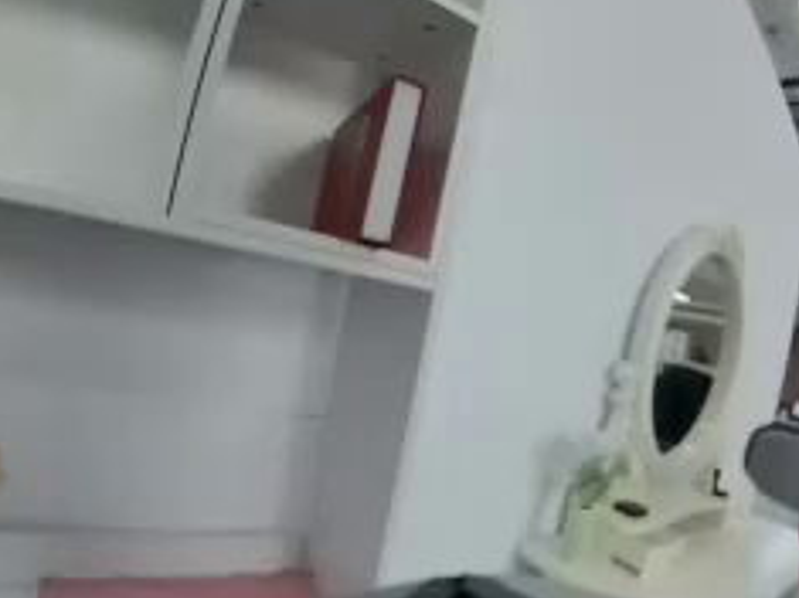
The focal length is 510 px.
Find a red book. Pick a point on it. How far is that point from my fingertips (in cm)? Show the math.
Where the fingertips would meet: at (468, 562), depth ≈ 11.0 cm
Red book: at (368, 154), depth ≈ 49.5 cm
Ahead = object depth - fingertip depth = 49.5 - 11.0 = 38.5 cm
Right of the fingertips ≈ -7.3 cm
Down from the fingertips ≈ -22.7 cm
Straight-line distance = √(ahead² + right² + down²) = √(38.5² + (-7.3)² + (-22.7)²) = 45.3 cm
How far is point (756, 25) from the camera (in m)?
1.385
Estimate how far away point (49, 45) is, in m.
0.494
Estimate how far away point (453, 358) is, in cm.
88.2
